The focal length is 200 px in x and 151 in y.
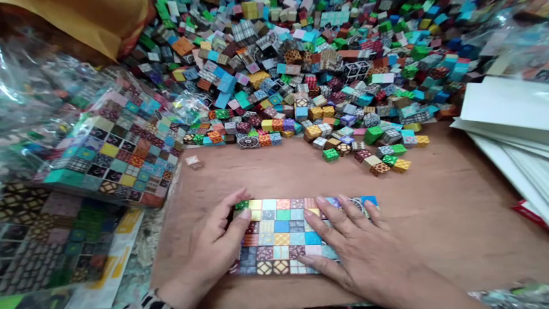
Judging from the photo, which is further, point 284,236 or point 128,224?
point 128,224

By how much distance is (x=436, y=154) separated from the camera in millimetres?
337

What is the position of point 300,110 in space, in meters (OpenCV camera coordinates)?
(0.048, -0.103, 0.381)

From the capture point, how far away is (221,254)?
0.209 metres

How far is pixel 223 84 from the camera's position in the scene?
40.9 centimetres

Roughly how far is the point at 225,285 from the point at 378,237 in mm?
202

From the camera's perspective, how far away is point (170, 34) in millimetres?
526

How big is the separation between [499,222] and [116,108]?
22.13 inches

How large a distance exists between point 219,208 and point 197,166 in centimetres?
15.7

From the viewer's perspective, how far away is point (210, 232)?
226 mm

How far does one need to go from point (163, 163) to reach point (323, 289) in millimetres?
340

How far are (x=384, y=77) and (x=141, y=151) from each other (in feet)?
1.487

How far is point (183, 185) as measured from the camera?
0.355 m

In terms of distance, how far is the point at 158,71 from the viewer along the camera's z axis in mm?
477

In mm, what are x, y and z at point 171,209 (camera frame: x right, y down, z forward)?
(-163, 117, 322)

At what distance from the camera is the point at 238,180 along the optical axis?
0.349 meters

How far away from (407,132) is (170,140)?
42.2cm

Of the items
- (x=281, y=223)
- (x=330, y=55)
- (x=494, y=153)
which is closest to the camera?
(x=281, y=223)

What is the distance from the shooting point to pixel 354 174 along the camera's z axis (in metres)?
0.328

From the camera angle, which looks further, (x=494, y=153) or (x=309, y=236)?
(x=494, y=153)

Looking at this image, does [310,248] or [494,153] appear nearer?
[310,248]

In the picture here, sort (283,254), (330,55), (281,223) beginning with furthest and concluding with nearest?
1. (330,55)
2. (281,223)
3. (283,254)

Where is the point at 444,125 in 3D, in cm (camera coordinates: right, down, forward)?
(32.2, -7.1, 38.0)
